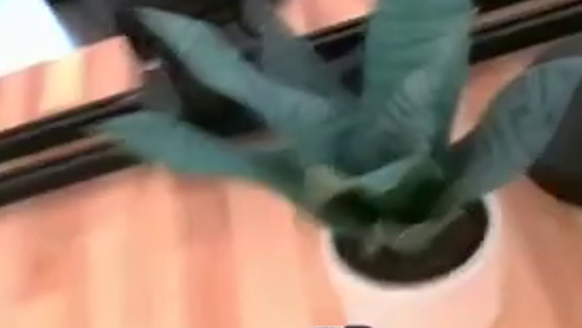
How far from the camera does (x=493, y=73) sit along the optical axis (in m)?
0.543

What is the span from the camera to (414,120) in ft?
0.989

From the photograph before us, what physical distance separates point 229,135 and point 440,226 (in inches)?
10.59

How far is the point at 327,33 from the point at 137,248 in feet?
0.790

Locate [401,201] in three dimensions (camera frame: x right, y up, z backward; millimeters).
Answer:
(50, -17, -311)

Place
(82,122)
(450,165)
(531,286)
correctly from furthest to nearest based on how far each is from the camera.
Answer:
1. (82,122)
2. (531,286)
3. (450,165)

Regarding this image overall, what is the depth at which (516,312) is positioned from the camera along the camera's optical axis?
1.317 feet

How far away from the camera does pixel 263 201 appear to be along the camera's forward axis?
1.687 ft

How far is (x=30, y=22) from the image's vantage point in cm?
257.0

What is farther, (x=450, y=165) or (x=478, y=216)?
(x=478, y=216)

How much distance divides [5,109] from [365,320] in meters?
0.449

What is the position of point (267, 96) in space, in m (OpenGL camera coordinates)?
(-0.011, 0.030, -0.323)

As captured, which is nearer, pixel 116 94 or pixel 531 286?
pixel 531 286

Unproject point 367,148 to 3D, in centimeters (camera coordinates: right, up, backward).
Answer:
(3.4, 0.6, -31.4)

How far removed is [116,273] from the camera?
504mm

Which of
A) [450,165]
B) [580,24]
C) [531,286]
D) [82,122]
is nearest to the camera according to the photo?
[450,165]

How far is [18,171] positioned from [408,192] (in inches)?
15.79

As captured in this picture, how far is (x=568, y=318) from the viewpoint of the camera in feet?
1.283

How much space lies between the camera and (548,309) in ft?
1.302

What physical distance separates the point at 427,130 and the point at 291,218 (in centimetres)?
20.9

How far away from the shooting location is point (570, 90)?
0.897ft

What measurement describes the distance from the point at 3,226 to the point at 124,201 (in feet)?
0.365

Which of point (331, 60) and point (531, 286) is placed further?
point (331, 60)
